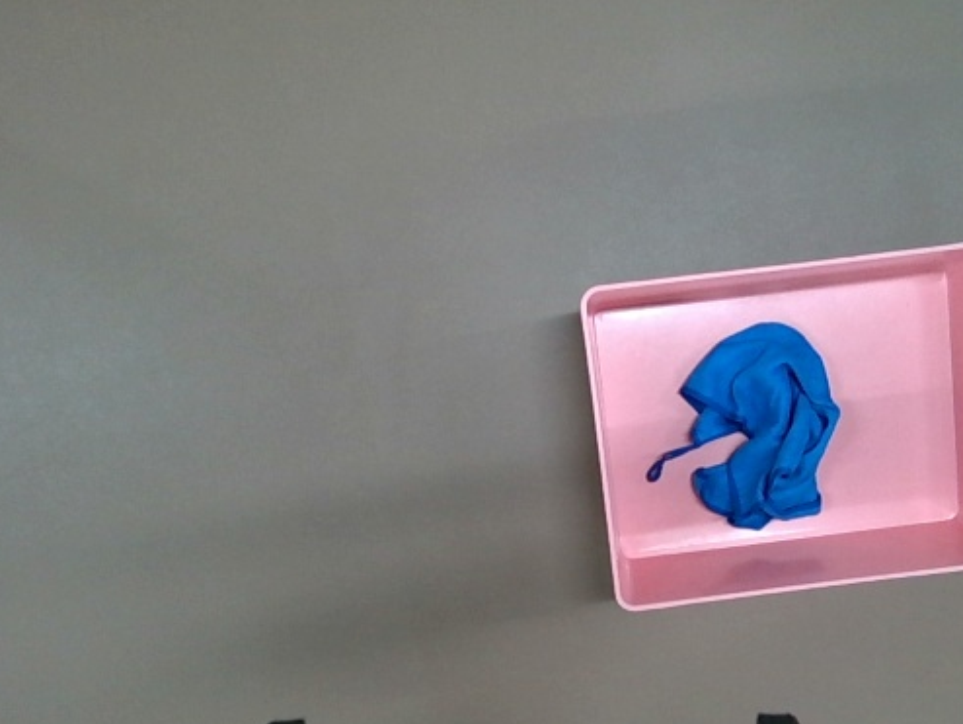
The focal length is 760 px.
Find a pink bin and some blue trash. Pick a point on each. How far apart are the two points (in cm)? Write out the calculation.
Pink bin: pixel (603, 453), depth ≈ 57.7 cm
Blue trash: pixel (763, 424), depth ≈ 61.8 cm
Offset in the image plane ≈ 13.4 cm
Depth offset = 61.8 - 57.7 = 4.1 cm
Total distance = √(offset in the image plane² + depth offset²) = √(13.4² + 4.1²) = 14.0 cm
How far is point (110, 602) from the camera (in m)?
0.674
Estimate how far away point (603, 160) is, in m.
0.619
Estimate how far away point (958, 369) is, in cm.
63.9
